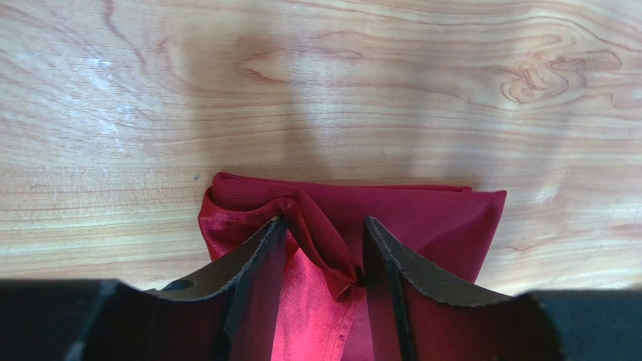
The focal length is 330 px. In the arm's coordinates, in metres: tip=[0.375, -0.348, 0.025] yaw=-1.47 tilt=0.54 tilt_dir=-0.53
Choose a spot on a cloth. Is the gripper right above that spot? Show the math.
Cloth: at (440, 217)
Where the gripper would land: (322, 223)
Gap right in the picture ≈ 0.072 m
Gap up in the picture ≈ -0.014 m
Picture right, in the arm's axes = (cos(yaw), sin(yaw)) = (cos(-1.47), sin(-1.47)) = (0.101, -0.995)
Picture up, in the arm's axes = (-sin(yaw), cos(yaw)) = (0.995, 0.101)
Move = gap right * picture right + gap up * picture up = 0.072 * (0.101, -0.995) + (-0.014) * (0.995, 0.101) = (-0.007, -0.073) m
Target = tip + move = (0.375, -0.348) + (-0.007, -0.073) = (0.368, -0.421) m
Distance to move = sqrt((-0.007)^2 + (-0.073)^2) = 0.073 m
Lined up (within 0.02 m)? 0.073 >= 0.02, so no
